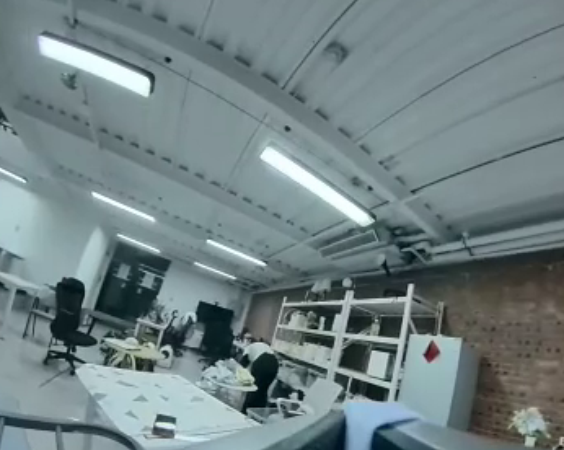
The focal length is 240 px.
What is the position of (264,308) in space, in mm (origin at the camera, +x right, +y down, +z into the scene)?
(-448, 1918, 5556)

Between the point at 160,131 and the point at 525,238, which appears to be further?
the point at 160,131

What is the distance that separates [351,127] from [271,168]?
44.36 inches

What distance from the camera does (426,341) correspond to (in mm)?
1717

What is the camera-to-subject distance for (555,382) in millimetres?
907

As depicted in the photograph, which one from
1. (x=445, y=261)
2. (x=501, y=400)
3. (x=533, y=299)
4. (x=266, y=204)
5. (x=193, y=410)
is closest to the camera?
(x=193, y=410)

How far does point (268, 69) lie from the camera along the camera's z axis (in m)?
1.85

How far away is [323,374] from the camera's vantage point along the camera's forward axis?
2819 mm

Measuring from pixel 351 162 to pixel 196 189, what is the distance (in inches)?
89.67

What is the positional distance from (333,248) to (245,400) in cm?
248.2

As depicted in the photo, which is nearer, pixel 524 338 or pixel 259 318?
pixel 524 338

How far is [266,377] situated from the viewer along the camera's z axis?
2840mm

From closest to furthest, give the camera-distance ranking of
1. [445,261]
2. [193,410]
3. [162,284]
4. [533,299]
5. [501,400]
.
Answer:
[193,410] < [501,400] < [533,299] < [445,261] < [162,284]

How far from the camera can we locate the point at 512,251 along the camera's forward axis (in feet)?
5.74

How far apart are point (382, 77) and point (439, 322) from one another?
2.43 meters

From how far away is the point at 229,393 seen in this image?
3049mm

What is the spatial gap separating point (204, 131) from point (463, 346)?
3259 millimetres

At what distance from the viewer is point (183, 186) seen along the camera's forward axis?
3568mm

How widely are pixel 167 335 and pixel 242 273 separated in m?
2.10

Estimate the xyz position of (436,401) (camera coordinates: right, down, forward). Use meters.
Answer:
(1.171, 1.369, 1.336)

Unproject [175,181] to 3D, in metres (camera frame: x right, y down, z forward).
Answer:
(-1.460, -0.617, 3.472)

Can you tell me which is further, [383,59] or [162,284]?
[162,284]

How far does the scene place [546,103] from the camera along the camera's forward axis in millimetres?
1018
